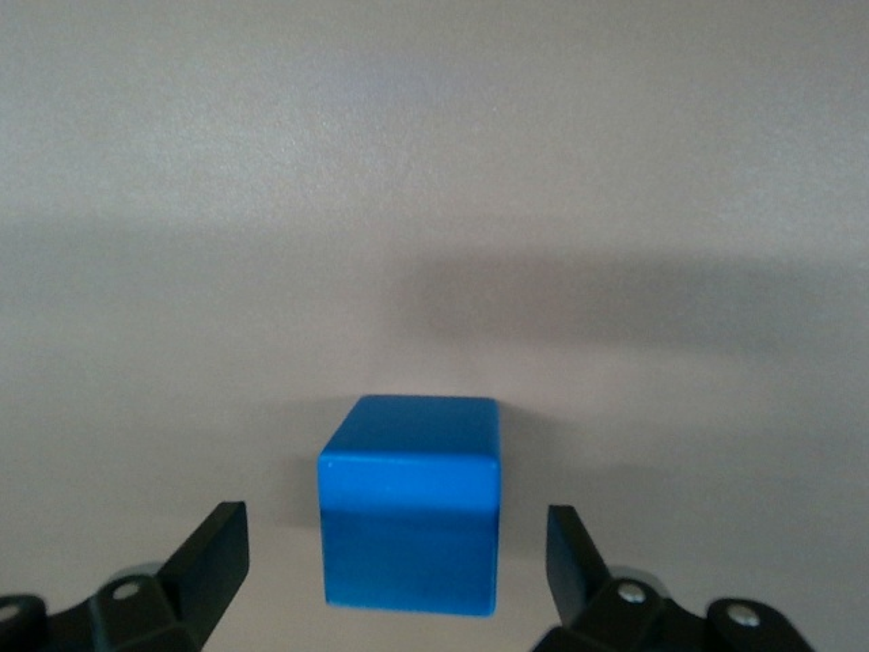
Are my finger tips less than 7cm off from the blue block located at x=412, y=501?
yes
